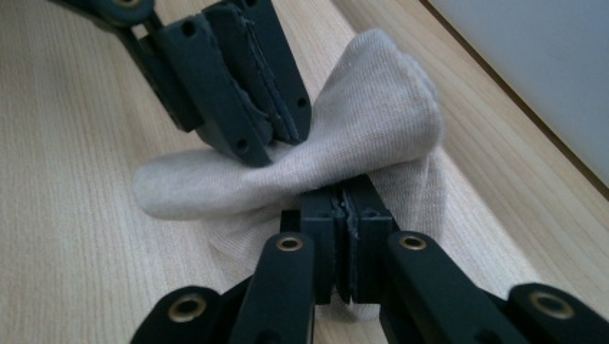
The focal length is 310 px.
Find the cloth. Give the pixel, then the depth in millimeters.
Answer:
[374, 113], 70 millimeters

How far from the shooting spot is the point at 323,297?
6.6cm

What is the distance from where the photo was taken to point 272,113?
81 mm

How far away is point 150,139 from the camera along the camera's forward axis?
13.3 cm

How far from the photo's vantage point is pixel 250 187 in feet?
0.24

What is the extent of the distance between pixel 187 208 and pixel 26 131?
0.355 feet

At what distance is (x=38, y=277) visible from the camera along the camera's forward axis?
0.358 feet

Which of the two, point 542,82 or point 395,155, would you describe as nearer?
point 395,155

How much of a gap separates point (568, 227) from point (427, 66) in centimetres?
9.0

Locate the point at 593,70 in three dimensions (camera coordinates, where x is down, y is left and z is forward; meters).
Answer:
(-0.035, -0.100, 0.107)

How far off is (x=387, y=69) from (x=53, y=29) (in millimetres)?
181

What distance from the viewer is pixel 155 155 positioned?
0.13 meters

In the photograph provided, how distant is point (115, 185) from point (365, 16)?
147 millimetres

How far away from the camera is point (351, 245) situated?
0.211ft

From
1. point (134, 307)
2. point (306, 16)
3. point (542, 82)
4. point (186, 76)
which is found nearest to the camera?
point (186, 76)

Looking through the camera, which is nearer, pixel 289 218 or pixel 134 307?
pixel 289 218

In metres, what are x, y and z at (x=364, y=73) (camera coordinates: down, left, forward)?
(-0.023, -0.014, 0.072)

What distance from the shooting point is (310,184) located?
0.07 metres
